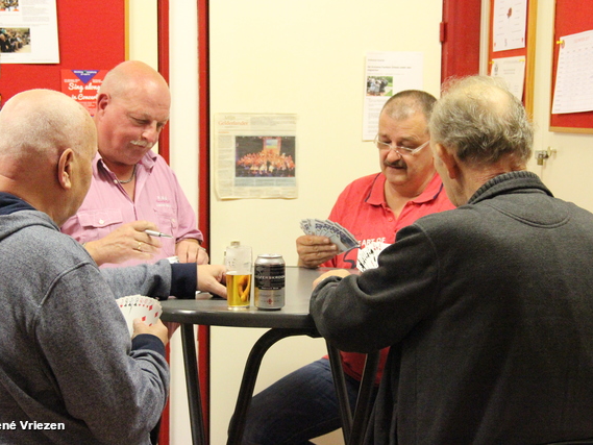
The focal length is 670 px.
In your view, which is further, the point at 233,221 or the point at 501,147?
the point at 233,221

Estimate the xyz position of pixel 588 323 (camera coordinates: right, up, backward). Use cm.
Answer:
(61, -21, -140)

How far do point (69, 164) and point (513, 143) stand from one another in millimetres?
997

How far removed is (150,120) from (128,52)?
2.65ft

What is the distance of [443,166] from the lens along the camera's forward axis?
1662 mm

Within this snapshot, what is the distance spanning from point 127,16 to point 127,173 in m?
0.94

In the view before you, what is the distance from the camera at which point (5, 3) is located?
9.80ft

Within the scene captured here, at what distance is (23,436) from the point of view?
1209mm

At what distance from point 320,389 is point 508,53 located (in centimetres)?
180

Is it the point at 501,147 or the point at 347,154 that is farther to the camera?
the point at 347,154

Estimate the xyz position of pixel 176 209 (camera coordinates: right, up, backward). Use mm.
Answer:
(-491, 51, -2728)

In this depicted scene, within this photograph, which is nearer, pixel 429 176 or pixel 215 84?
pixel 429 176

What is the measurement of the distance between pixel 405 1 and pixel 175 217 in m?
1.62

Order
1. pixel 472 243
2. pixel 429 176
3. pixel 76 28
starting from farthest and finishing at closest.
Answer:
pixel 76 28 > pixel 429 176 > pixel 472 243

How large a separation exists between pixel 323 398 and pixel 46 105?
147 centimetres

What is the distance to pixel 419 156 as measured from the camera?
7.91ft

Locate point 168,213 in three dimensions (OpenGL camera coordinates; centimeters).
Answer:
(-51, 4, -264)

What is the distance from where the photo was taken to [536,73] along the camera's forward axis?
289cm

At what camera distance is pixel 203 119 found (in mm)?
3254

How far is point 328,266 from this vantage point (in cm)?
258

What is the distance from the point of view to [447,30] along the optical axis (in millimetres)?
3331

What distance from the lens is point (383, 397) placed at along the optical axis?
1.57m

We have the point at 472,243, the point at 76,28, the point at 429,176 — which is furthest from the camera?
the point at 76,28
